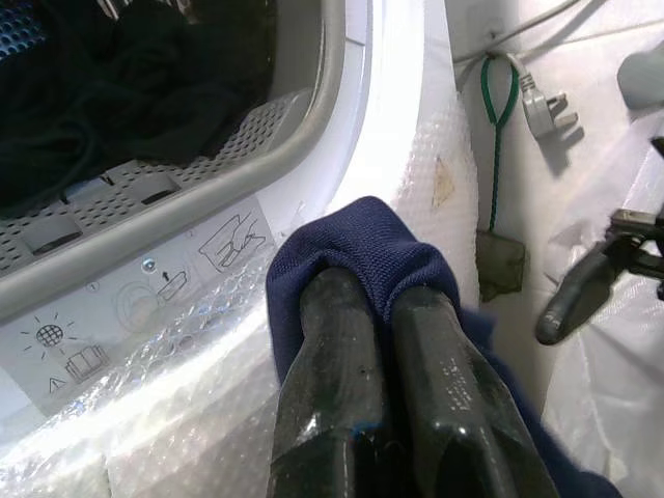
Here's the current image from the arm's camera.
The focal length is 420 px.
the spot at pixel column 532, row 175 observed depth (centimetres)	46.8
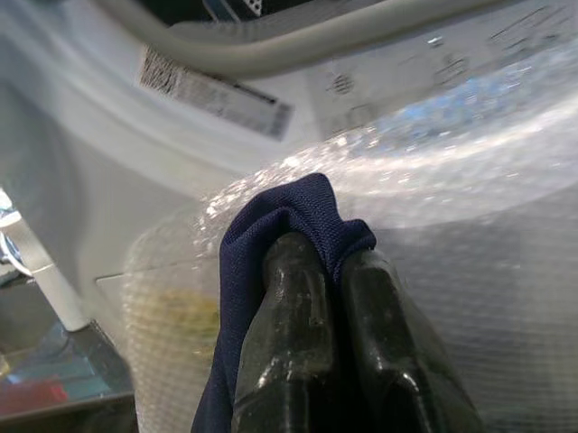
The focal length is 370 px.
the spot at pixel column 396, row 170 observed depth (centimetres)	19.6
